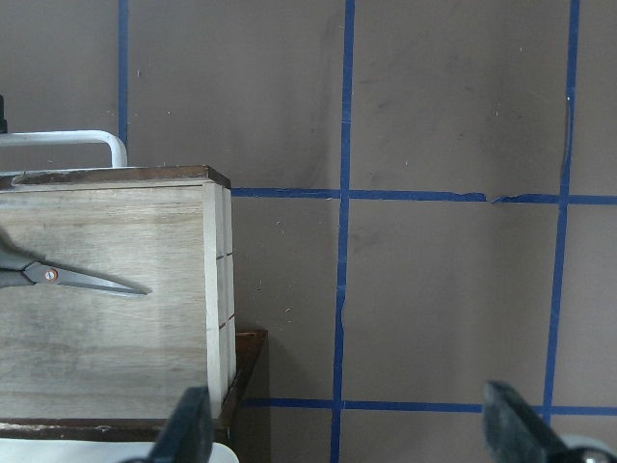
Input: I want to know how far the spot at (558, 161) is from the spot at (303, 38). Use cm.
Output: Roughly 30.3 centimetres in a straight line.
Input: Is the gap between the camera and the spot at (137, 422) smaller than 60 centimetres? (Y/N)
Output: Y.
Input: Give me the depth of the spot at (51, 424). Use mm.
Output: It's 309 millimetres away.
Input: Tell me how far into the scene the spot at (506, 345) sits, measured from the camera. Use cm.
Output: 50.0 centimetres from the camera.
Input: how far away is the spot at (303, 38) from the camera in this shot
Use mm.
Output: It's about 472 millimetres away.
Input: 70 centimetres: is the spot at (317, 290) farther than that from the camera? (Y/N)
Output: N.
